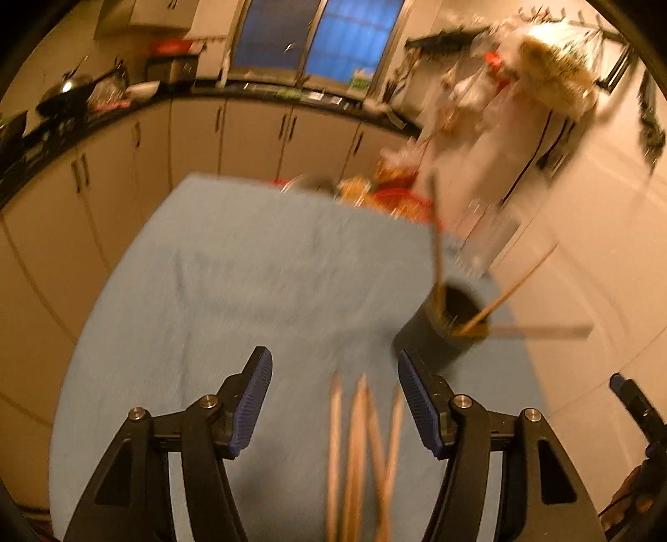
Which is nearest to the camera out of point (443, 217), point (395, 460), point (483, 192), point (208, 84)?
point (395, 460)

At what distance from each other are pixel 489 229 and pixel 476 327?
0.278 meters

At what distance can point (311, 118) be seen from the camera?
113.2cm

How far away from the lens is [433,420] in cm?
7.0

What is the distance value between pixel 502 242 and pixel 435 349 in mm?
330

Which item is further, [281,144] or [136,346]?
[281,144]

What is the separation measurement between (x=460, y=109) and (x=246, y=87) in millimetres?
1287

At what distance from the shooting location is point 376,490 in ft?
0.612

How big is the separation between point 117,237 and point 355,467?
4.344 ft

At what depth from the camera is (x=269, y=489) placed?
0.165 meters

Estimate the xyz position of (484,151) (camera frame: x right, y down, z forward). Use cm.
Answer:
(53.5, -47.7, 69.8)

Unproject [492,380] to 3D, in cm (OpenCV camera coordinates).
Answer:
(24.3, 14.3, 31.8)

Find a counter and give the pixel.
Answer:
(104, 166)

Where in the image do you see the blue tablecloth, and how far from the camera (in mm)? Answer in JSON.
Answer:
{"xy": [251, 271], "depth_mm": 323}

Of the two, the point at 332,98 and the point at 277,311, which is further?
the point at 332,98

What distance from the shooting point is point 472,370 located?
31.9 cm

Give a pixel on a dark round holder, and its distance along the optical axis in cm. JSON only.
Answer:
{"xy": [446, 324], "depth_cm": 22.8}

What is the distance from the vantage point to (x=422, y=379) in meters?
0.090

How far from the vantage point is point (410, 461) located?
21.5 cm

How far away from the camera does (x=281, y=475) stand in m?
0.178
